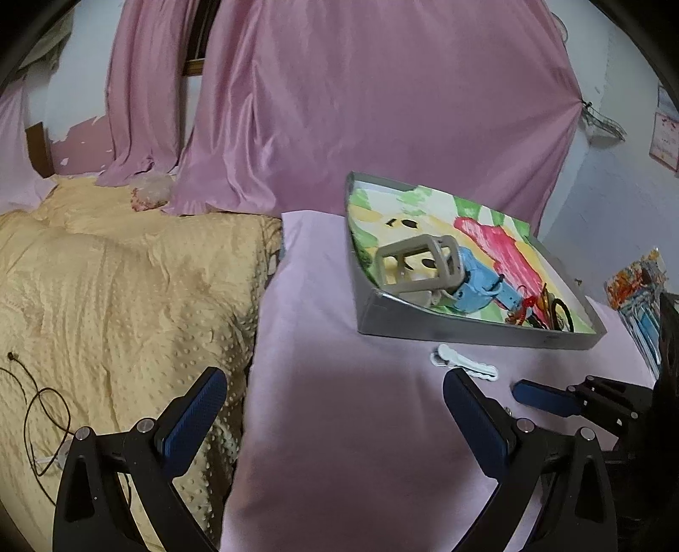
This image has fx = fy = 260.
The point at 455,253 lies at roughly 16.1 centimetres from the camera.
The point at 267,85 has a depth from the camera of 61.8 centimetres.
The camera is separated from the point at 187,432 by 6.8 centimetres.
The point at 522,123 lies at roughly 69.0 centimetres from the camera.
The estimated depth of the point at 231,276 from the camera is 53.0 centimetres.
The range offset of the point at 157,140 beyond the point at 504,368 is 70.3 centimetres.
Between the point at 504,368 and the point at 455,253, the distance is 10.3 centimetres.
